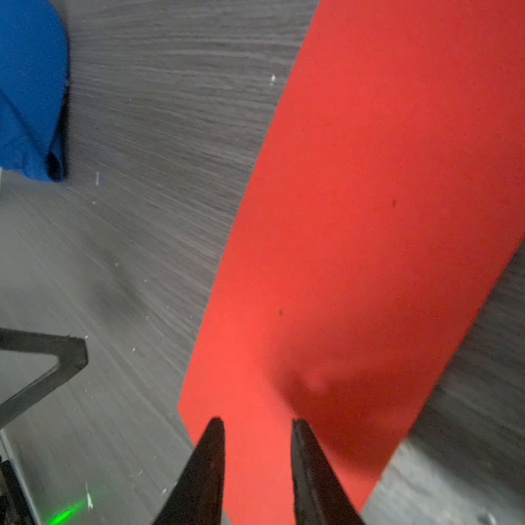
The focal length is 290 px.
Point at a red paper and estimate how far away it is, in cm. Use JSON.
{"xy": [441, 103], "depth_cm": 8.9}
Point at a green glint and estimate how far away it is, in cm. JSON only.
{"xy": [79, 505], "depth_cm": 25.0}
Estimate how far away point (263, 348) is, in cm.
13.3
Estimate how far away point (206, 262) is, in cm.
15.6
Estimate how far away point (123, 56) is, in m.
0.20
